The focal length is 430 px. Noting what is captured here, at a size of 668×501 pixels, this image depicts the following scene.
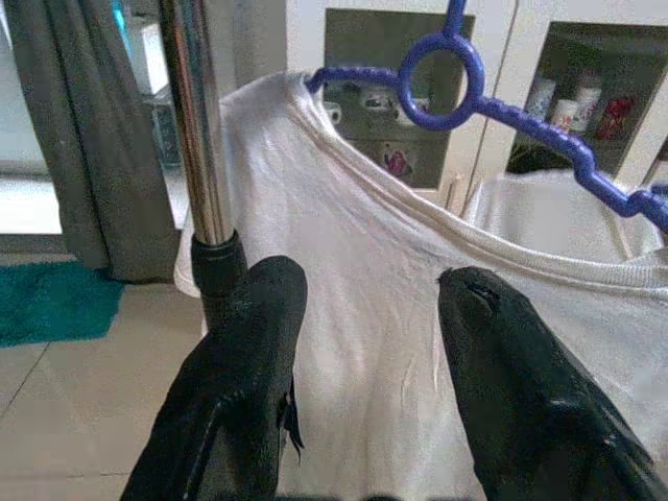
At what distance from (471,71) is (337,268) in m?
0.153

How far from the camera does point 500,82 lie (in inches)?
29.23

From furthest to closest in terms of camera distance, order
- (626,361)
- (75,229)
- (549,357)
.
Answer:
(75,229), (626,361), (549,357)

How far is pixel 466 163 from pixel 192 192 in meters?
0.700

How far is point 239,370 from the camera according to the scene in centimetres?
6.4

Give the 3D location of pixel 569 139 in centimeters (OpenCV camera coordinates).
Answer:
(10.9, -5.2, 19.4)

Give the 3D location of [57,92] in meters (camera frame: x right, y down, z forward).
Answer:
(-0.591, -0.343, 0.896)

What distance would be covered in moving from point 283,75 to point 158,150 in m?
0.878

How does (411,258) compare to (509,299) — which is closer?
(509,299)

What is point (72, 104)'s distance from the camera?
3.039 ft

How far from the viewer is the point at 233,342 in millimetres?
68

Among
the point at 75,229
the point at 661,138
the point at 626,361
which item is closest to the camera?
the point at 626,361

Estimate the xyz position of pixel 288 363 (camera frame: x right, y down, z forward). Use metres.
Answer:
(-0.009, 0.021, 0.079)

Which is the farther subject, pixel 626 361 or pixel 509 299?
pixel 626 361

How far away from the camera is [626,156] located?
2.778ft

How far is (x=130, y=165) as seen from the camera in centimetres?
102.8

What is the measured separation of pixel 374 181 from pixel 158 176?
942mm

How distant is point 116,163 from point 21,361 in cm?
53.4

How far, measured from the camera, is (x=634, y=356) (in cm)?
20.6

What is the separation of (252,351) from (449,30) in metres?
0.194

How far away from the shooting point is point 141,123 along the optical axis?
0.970 meters

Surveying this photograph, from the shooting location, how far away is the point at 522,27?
0.692 m
